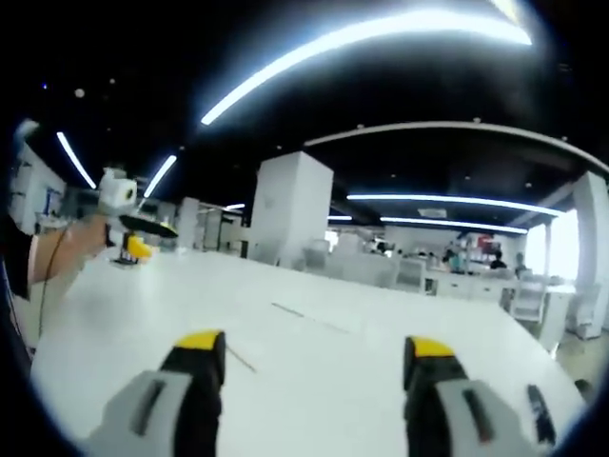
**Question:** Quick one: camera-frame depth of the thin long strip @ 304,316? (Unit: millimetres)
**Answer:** 436

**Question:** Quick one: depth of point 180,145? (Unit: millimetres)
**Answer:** 2784

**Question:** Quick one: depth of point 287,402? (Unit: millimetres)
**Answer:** 162

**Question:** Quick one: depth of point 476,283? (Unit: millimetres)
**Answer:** 1550

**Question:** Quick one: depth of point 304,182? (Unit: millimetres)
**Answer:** 3058

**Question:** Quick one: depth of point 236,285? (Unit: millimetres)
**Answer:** 625

